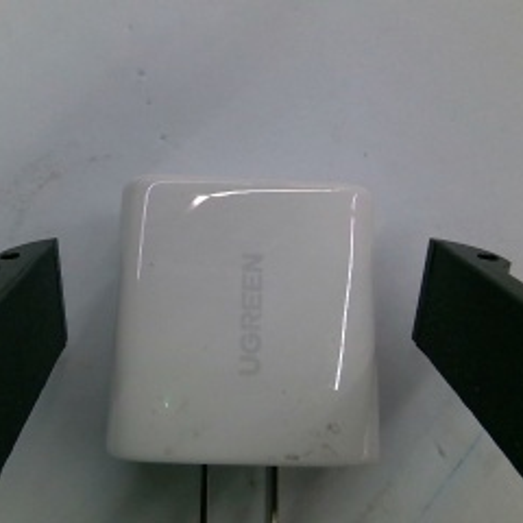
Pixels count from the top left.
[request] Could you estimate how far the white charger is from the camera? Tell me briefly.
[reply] Roughly 7.6 centimeters.
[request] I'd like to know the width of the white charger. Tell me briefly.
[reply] About 4.2 centimeters, judging by the image.
